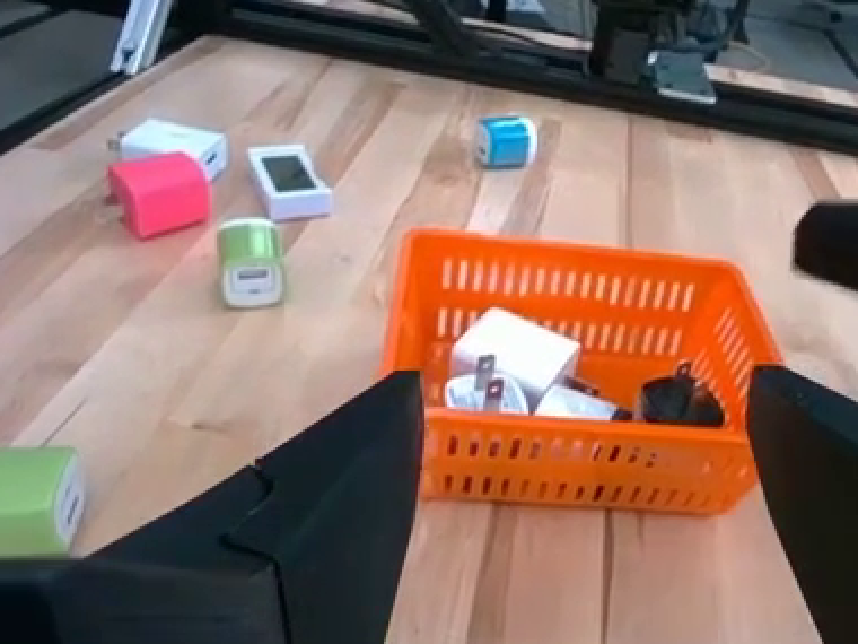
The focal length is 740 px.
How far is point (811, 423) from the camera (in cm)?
8.6
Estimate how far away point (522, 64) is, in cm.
63.3
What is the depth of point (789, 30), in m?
3.75
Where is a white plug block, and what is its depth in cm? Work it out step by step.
Pixel: (533, 353)
Endpoints: (463, 336), (565, 378)
Size in the image = √((565 − 463)² + (378 − 336)²) = 110 px
True size ≈ 4.6 cm
Distance from the camera = focal length × true size / size in the image = 740 × 4.6 / 110 = 30.9 cm
